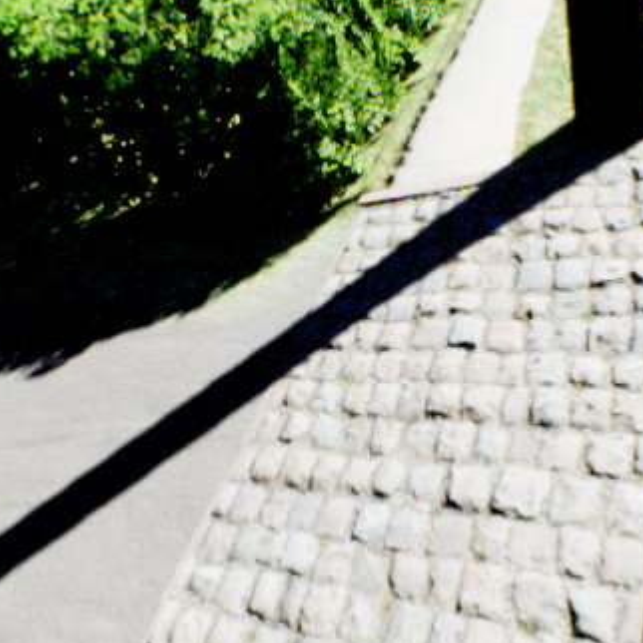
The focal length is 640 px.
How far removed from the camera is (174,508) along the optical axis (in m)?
5.32

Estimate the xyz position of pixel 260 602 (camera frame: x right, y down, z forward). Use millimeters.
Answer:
(-421, 1972, 4354)

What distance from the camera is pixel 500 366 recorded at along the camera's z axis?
16.3ft

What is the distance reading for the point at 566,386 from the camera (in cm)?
463

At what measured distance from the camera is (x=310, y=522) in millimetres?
4655

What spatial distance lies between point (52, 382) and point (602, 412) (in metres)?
5.84

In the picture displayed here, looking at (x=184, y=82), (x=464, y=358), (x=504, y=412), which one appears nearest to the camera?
(x=504, y=412)

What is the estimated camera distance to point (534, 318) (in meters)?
5.21

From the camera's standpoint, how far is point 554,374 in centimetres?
474

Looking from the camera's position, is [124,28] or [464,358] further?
[124,28]

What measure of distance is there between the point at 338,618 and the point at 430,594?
631 mm

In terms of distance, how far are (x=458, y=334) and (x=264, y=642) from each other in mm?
2834

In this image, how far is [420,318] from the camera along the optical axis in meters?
5.73

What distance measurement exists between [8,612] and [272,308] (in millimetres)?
3605

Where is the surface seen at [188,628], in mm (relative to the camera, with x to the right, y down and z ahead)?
(-941, 2195, 4449)

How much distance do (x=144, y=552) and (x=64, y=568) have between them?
2.55 feet

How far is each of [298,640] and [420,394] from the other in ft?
6.74

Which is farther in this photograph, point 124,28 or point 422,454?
point 124,28

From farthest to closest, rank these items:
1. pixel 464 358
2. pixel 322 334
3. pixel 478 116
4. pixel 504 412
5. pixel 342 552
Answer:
pixel 478 116 > pixel 322 334 > pixel 464 358 > pixel 504 412 > pixel 342 552

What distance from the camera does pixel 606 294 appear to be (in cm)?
510

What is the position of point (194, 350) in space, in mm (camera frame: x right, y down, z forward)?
(-1319, 330, 6773)

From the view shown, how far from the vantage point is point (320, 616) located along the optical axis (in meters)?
4.09

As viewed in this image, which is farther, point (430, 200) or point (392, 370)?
point (430, 200)
